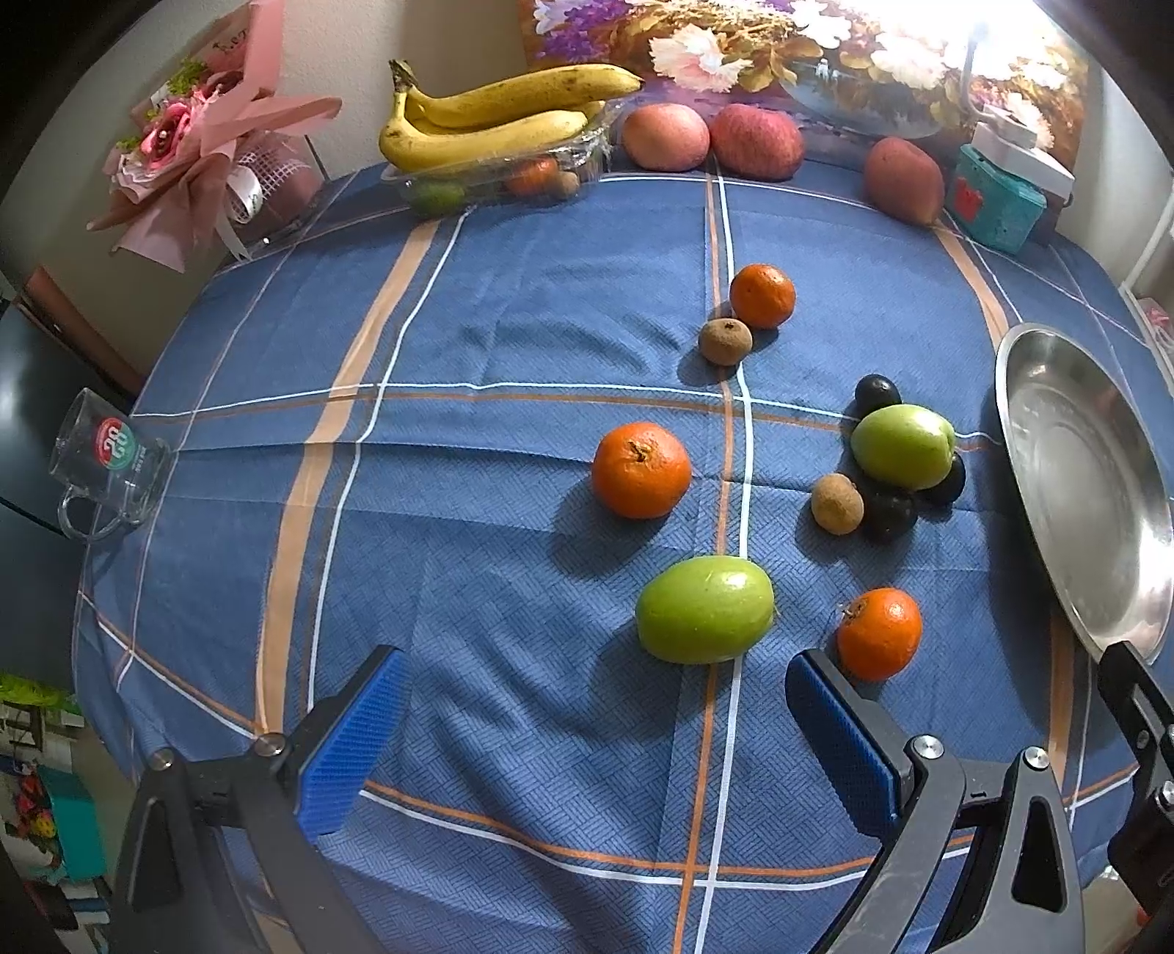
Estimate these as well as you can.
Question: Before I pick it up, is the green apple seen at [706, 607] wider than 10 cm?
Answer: no

